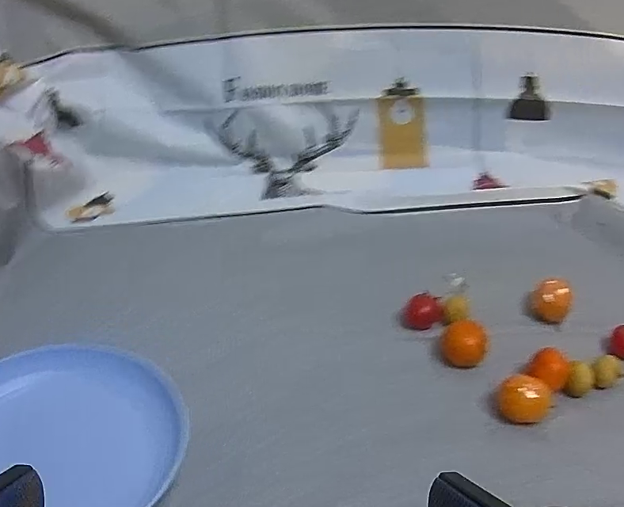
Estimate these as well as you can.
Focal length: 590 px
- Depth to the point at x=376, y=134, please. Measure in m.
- 0.747 m
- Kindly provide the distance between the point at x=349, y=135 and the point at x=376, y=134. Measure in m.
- 0.034 m
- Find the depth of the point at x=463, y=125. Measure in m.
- 0.733 m
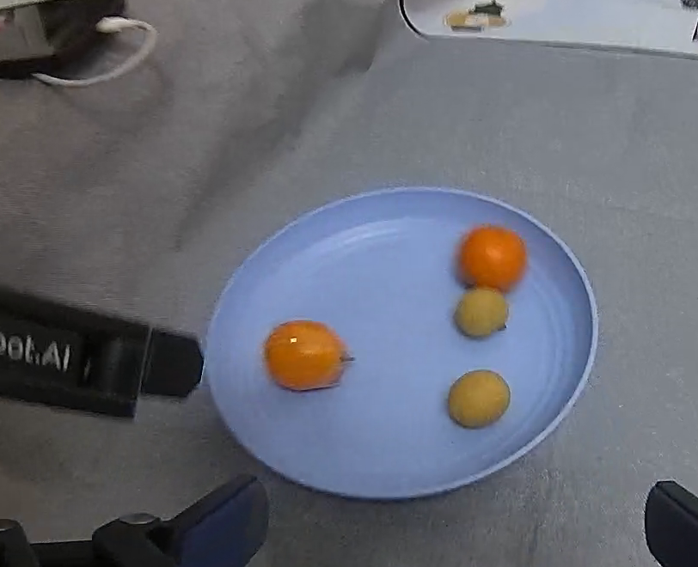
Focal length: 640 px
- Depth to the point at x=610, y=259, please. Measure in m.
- 0.353 m
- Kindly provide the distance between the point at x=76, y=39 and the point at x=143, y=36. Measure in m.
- 0.044 m
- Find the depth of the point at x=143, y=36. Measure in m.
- 0.354 m
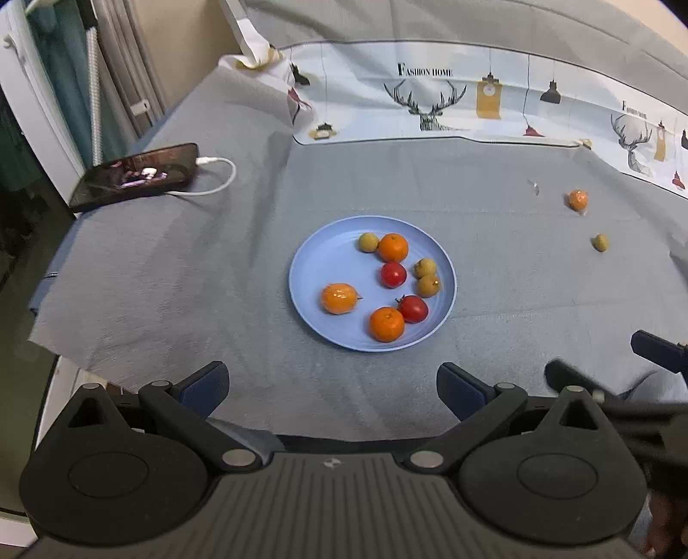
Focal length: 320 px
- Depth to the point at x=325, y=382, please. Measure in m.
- 0.328 m
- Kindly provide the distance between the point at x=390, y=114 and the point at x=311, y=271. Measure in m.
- 0.464 m
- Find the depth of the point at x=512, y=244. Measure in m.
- 0.422 m
